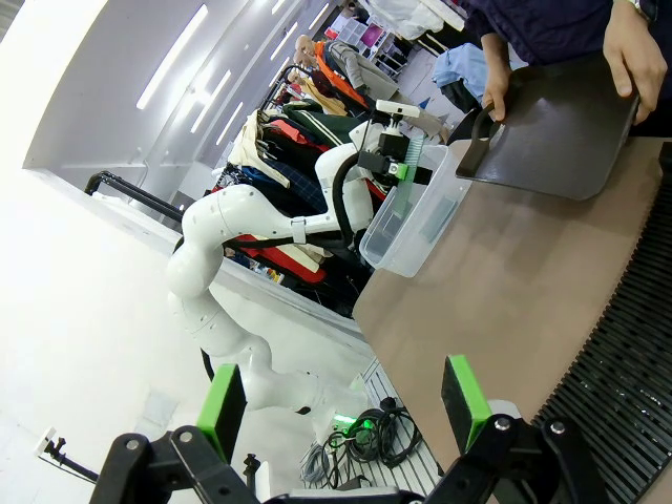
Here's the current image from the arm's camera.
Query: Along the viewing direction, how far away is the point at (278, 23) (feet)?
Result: ~13.9 feet
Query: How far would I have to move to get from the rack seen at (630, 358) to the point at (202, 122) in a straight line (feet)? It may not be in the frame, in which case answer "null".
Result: ~15.8 feet
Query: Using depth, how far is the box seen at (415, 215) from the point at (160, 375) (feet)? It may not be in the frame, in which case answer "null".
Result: ~4.2 feet
